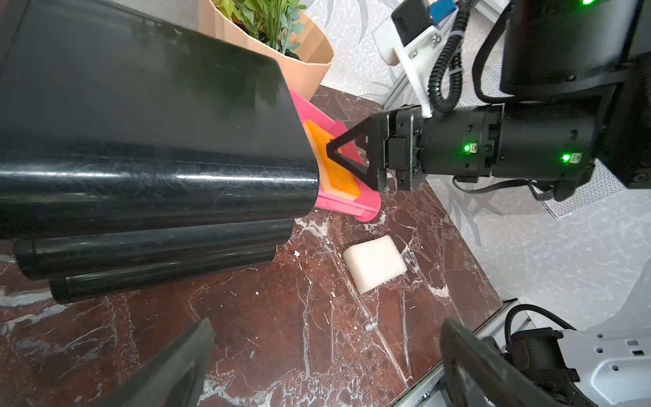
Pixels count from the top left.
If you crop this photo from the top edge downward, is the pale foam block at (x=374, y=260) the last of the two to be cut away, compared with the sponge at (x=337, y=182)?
yes

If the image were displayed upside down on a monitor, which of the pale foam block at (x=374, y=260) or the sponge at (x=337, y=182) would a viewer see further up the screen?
the pale foam block

